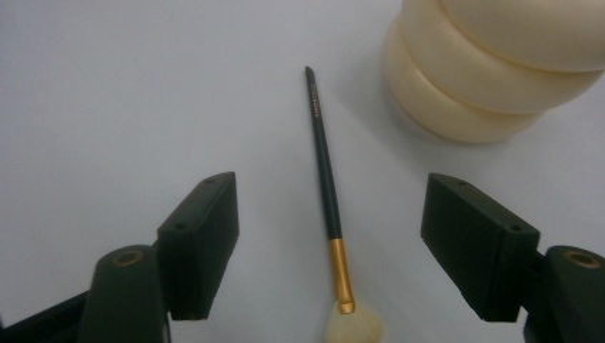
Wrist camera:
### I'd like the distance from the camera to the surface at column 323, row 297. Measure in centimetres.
15.3 cm

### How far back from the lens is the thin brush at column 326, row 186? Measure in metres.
0.168 m

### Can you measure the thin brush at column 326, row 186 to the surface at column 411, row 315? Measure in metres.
0.077 m

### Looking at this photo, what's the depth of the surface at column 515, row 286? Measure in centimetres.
7.1 cm

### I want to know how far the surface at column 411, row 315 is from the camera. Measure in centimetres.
15.4 cm

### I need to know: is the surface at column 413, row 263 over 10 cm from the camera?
yes

